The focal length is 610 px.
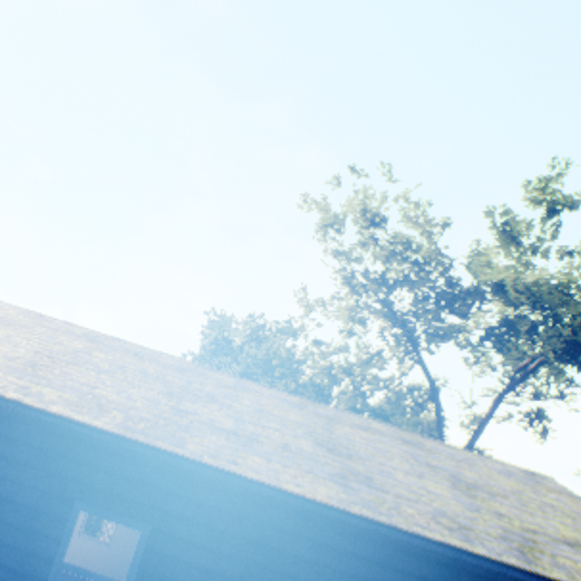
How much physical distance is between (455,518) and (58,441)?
5.16 meters

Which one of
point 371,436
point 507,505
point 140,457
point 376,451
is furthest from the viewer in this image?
point 371,436

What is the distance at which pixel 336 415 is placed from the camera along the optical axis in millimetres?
12899

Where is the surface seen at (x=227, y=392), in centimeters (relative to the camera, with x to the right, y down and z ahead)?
(-123, 194, 1134)

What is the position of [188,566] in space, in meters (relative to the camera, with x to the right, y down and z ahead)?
(-1.31, 3.54, 7.55)

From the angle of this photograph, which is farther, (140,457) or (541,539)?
(541,539)

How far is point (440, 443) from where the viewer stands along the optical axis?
13.7 meters

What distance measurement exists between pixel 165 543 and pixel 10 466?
2.27 meters

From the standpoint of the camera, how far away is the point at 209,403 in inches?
387

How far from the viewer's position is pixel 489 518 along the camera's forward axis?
8696 millimetres

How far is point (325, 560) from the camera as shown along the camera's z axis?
311 inches

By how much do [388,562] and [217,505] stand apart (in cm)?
227

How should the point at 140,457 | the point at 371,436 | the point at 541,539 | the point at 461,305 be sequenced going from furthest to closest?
the point at 461,305
the point at 371,436
the point at 541,539
the point at 140,457

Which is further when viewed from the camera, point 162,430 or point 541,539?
point 541,539

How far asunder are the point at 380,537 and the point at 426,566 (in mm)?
655

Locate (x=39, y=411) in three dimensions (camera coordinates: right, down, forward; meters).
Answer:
(-2.89, 1.41, 6.58)

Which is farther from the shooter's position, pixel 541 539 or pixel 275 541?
pixel 541 539

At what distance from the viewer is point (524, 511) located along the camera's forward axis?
992cm

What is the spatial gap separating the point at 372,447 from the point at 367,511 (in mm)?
3765

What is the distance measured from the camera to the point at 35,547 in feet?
23.7

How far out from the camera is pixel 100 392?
320 inches

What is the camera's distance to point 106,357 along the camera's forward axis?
1070cm

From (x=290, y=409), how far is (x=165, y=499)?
171 inches
